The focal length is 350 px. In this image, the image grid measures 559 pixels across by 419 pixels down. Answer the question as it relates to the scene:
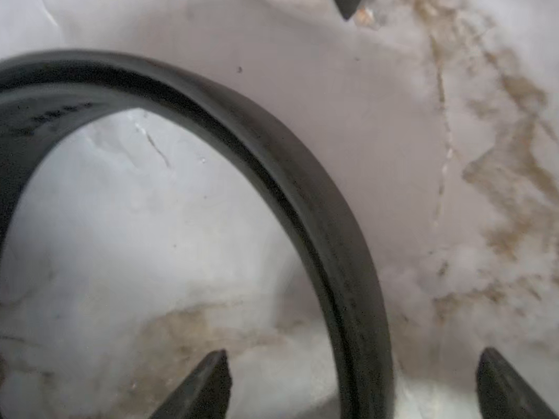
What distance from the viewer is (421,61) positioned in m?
0.091

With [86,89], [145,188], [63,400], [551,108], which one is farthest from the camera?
[63,400]

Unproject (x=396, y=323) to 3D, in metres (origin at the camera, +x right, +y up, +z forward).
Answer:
(0.035, -0.032, 0.104)

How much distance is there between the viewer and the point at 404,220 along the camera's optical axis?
9.9cm

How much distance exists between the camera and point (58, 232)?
0.475ft

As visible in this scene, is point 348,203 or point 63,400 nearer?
point 348,203

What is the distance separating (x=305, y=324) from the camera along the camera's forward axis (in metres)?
0.114

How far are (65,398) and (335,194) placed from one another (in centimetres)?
12.3

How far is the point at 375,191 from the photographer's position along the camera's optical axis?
101 mm

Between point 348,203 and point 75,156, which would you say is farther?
point 75,156

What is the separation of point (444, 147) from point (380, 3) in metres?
0.043

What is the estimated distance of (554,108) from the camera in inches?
3.14

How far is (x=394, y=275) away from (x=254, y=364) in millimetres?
53

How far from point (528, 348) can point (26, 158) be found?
0.557 feet

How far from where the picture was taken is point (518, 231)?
87 millimetres

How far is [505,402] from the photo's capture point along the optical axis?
0.221ft

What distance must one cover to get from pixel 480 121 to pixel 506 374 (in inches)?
2.31

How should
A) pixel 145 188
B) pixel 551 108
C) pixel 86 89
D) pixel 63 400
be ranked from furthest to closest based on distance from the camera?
pixel 63 400
pixel 145 188
pixel 86 89
pixel 551 108

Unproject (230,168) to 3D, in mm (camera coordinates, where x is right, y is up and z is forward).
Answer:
(-14, 13, 117)

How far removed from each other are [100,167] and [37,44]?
4.7 centimetres

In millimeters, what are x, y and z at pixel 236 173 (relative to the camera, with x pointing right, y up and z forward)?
(-13, 11, 116)

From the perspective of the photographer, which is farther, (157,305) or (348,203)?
(157,305)

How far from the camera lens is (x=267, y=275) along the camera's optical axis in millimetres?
117
